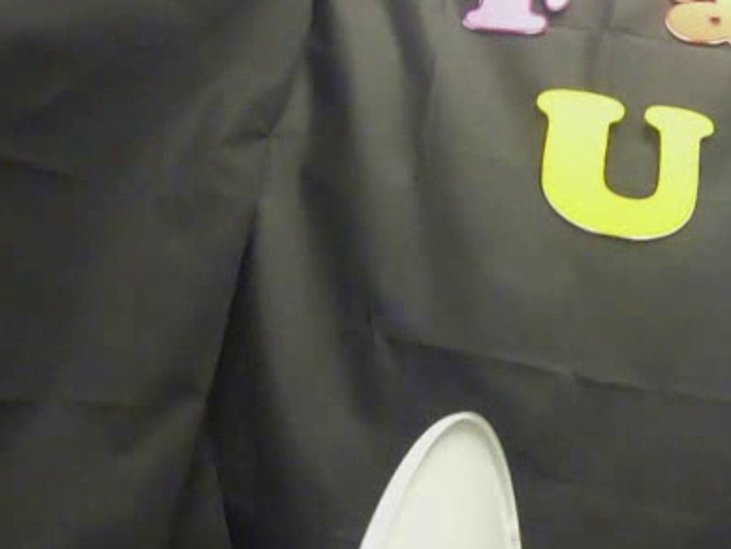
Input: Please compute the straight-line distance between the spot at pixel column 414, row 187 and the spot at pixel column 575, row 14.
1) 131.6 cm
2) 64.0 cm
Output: 2)
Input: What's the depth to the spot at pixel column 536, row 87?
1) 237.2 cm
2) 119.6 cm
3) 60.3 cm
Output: 2)
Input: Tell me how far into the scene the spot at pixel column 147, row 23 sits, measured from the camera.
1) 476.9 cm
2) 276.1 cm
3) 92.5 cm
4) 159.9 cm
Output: 3)
